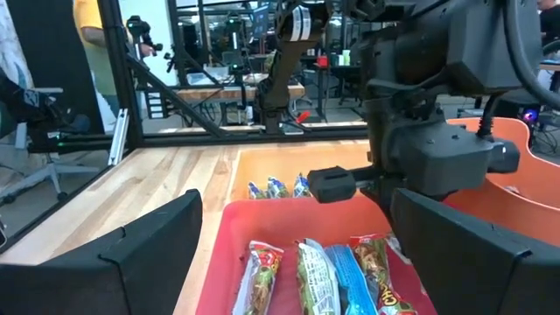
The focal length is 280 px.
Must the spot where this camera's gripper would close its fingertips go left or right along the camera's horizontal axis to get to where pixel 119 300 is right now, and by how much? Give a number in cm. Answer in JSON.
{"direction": "left", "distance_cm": 4.3}

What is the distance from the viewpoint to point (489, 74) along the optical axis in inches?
6.87

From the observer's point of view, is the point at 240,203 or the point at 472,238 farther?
the point at 240,203

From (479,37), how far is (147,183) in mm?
540

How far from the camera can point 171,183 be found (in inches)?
21.24

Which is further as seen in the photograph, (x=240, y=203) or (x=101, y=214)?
(x=101, y=214)

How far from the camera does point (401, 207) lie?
10.1 cm

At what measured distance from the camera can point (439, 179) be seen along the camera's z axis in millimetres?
203

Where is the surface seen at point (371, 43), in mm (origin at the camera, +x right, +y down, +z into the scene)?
(77, -96, 238)

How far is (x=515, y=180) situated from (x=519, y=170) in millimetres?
17

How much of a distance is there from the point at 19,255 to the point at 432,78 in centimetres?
49.7

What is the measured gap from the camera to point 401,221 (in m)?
0.101

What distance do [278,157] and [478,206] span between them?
314 mm

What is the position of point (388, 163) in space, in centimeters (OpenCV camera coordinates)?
(9.2, 0.4, 24.1)

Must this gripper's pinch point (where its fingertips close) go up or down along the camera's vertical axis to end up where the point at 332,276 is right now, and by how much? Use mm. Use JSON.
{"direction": "down", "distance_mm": 88}

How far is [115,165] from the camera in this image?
63.6 cm

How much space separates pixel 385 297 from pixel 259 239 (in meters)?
0.153

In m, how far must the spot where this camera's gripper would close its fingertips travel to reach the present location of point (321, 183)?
0.139

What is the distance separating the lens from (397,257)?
32.7 centimetres

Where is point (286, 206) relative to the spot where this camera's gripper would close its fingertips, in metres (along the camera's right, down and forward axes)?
(-0.003, 0.037, 0.218)

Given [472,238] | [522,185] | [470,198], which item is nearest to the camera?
[472,238]

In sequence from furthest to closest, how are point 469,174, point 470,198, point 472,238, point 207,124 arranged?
point 207,124 → point 470,198 → point 469,174 → point 472,238

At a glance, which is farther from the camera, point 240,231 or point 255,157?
point 255,157

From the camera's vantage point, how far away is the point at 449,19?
181 millimetres

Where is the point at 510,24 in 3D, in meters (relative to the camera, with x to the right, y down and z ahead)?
(0.136, -0.078, 0.166)

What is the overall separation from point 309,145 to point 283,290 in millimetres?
483

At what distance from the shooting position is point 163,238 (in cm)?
7.5
